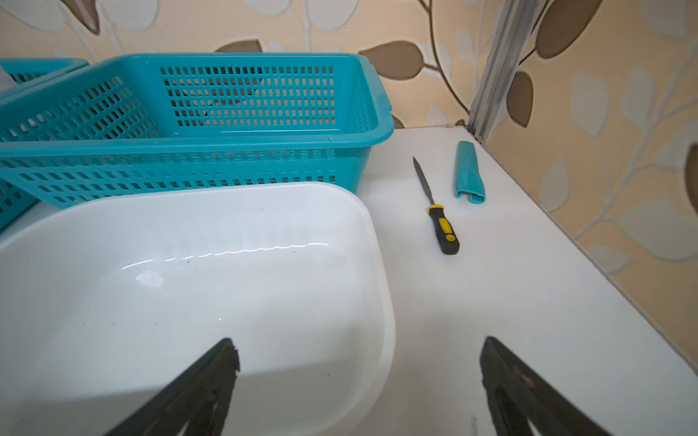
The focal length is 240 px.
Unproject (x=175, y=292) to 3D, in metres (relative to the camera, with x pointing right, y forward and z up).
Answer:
(-0.149, 0.202, -0.060)

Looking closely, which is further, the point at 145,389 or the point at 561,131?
the point at 561,131

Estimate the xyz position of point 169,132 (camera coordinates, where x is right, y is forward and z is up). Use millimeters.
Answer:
(-288, 381, 119)

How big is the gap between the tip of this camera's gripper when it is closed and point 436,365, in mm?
104

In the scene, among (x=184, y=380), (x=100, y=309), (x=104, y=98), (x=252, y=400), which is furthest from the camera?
(x=104, y=98)

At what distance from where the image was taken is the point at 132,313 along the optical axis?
0.19m

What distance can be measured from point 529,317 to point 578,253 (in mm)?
115

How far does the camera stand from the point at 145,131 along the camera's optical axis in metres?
0.34

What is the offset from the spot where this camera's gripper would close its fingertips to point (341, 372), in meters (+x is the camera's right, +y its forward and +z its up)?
(-0.009, 0.070, -0.049)

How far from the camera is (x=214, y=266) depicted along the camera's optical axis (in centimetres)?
22.0

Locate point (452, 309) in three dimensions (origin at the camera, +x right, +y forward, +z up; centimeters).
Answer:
(8.0, 19.8, -7.2)

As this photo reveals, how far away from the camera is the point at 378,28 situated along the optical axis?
1.220 ft

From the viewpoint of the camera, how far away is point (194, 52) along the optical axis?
0.36 metres

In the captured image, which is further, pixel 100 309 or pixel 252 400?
pixel 100 309

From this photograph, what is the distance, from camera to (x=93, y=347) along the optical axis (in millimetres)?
172

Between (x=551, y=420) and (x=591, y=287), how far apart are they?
0.23m

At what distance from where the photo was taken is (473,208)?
29.0 cm

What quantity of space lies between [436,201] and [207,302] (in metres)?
0.25

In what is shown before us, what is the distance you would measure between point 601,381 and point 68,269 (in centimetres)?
38.9

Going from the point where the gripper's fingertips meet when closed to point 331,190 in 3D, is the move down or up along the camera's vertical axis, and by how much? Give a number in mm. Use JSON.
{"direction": "up", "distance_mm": 68}

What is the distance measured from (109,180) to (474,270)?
0.32 meters

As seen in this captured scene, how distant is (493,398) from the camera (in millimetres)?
90

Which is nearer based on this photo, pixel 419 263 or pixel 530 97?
pixel 419 263

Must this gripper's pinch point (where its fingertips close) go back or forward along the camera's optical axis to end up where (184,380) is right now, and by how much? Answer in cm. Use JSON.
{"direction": "back", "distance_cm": 2.3}

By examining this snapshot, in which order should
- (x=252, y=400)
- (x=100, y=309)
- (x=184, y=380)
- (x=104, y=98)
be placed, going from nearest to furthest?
(x=184, y=380) → (x=252, y=400) → (x=100, y=309) → (x=104, y=98)

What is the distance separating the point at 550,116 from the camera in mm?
305

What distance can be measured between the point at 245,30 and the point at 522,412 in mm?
463
